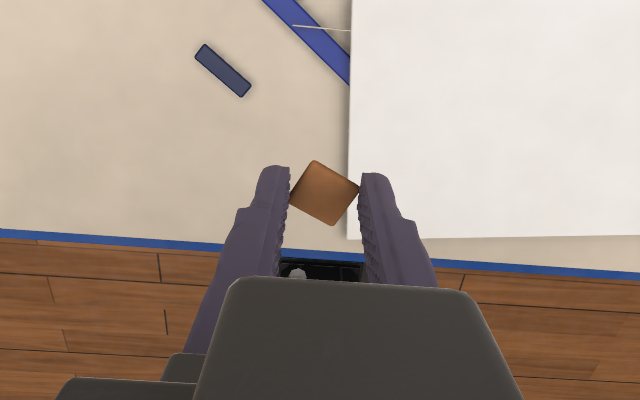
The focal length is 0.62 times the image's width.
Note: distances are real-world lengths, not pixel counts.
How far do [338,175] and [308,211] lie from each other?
0.066 feet

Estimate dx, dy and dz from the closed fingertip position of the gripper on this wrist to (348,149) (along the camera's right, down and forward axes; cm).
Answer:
(2.1, -3.6, 15.8)

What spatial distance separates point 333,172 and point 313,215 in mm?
21

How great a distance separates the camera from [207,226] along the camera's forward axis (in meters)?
0.373

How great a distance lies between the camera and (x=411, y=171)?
0.335 m

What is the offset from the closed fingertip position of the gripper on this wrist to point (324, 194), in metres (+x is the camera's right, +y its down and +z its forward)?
(0.000, 0.003, -0.002)

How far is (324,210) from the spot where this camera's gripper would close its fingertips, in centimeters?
1.0

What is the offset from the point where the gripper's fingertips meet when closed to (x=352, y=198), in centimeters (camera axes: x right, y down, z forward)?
(1.2, 0.5, -0.1)

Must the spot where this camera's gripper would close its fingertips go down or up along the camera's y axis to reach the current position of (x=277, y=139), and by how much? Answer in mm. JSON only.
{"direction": "up", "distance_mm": 45}

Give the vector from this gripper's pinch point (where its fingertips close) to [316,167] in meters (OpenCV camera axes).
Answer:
(-0.003, -0.008, -0.007)

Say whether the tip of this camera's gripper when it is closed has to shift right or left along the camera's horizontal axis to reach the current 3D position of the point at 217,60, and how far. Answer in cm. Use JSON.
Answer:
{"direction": "left", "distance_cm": 7.8}

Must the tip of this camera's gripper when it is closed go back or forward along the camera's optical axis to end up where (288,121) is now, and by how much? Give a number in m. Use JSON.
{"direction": "forward", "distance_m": 0.157}

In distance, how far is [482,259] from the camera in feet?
1.292

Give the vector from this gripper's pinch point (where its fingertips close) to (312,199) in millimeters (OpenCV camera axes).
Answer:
(-5, 5, -1)

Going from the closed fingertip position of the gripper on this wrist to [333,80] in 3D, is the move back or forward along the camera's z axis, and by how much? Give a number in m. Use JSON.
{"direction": "forward", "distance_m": 0.142}

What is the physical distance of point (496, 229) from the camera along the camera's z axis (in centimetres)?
36.3

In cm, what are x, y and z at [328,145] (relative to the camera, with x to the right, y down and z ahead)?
(0.7, -4.5, 33.6)

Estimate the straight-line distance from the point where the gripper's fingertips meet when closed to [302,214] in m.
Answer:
0.201

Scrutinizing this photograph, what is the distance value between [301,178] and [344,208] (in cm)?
2.2

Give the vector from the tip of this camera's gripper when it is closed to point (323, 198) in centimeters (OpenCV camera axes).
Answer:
(0.0, 0.5, -0.1)
